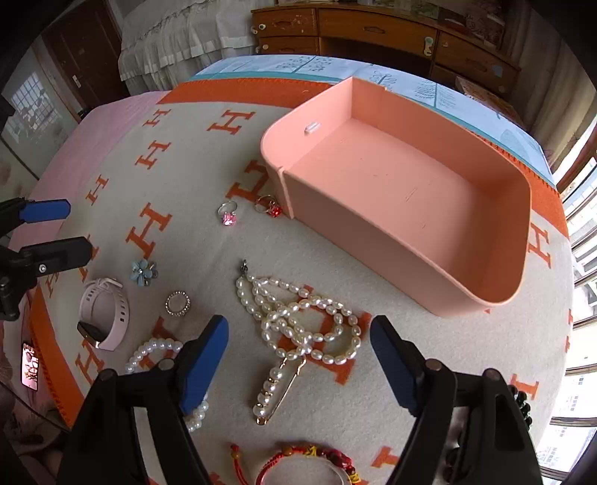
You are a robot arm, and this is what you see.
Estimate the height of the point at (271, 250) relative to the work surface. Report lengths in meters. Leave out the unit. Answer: 0.000
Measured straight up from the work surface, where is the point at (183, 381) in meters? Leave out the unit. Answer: 0.067
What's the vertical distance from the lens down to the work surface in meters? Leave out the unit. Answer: 0.134
